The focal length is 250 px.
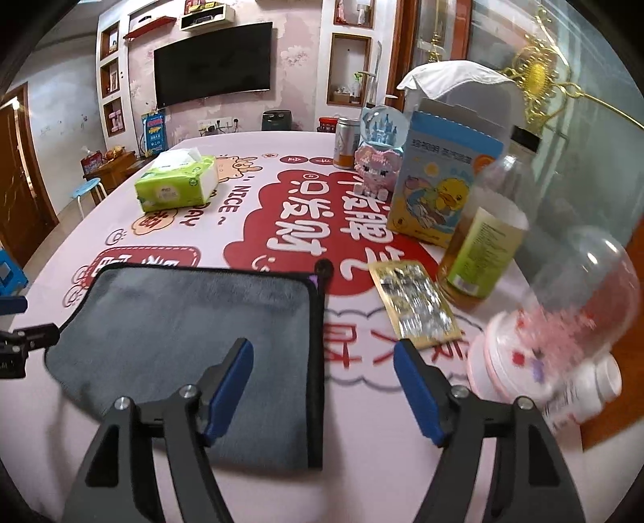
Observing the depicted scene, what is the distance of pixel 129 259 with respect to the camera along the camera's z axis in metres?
0.274

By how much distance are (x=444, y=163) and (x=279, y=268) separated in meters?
0.237

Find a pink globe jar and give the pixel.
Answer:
(564,326)

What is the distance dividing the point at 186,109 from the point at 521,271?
99.96 inches

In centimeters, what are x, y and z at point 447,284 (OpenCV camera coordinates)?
(13.8, 0.9, 24.9)

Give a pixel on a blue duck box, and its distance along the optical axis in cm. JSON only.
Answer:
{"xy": [438, 193], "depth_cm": 28.0}

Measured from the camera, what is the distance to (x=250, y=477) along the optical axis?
12.9cm

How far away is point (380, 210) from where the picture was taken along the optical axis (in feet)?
1.268

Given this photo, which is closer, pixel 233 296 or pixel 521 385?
pixel 521 385

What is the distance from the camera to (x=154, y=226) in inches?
12.94

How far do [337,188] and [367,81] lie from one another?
169.6cm

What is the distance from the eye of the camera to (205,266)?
0.900 feet

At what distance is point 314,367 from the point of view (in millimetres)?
181

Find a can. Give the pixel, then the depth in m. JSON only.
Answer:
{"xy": [345, 143], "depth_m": 0.464}

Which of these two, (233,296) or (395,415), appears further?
(233,296)

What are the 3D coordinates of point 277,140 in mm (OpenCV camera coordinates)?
(-137, -410, 653)

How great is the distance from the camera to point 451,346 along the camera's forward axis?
0.219 metres

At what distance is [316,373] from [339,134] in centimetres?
46.5

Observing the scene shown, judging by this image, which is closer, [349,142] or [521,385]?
[521,385]

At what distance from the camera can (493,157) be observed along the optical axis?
21.8 centimetres

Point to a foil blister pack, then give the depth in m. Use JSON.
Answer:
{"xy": [414, 305], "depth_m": 0.244}
